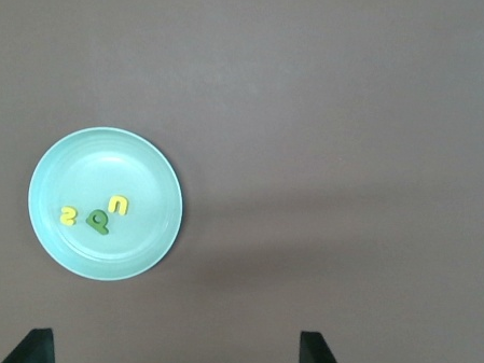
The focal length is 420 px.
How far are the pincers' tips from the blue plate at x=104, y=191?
The blue plate at x=104, y=191 sits 0.414 metres from the gripper's fingertips.
